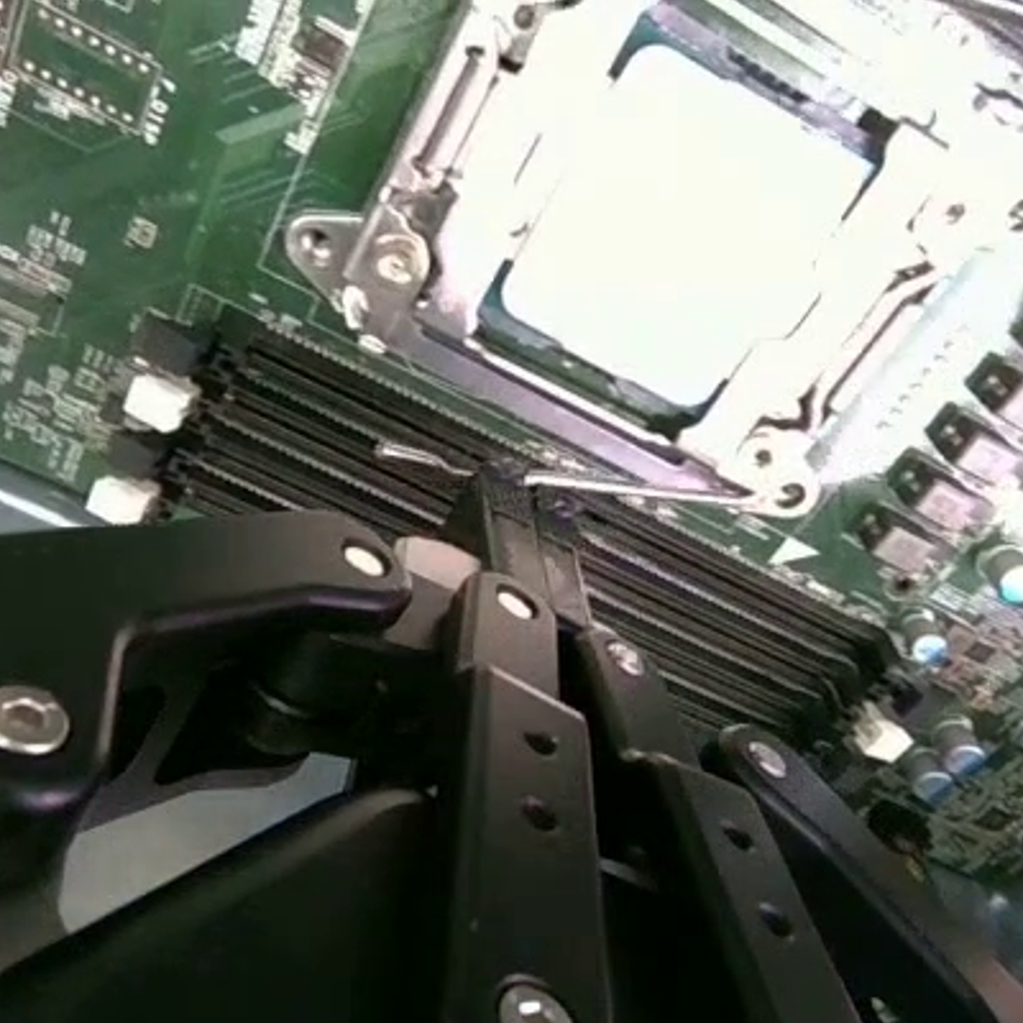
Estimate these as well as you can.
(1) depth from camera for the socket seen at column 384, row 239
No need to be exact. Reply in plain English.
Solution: The camera is 15 cm from the socket seen at column 384, row 239.
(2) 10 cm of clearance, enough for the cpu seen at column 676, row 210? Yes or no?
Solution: yes
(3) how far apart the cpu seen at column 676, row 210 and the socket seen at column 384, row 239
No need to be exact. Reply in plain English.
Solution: roughly 4 cm
